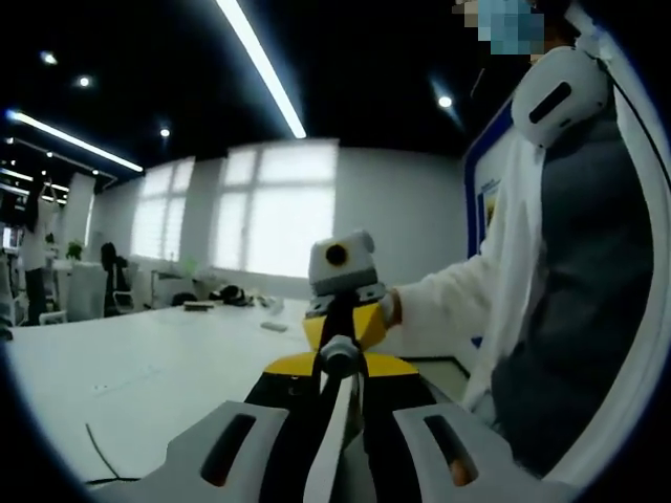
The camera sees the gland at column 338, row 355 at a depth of 0.1 m.
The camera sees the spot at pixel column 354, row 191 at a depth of 2.5 m.
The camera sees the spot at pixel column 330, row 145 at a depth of 2.6 m.
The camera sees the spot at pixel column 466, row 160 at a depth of 2.2 m.
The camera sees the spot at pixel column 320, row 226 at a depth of 2.5 m.
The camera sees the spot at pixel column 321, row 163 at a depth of 2.6 m.
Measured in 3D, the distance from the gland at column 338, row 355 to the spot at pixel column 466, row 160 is 2.8 m.
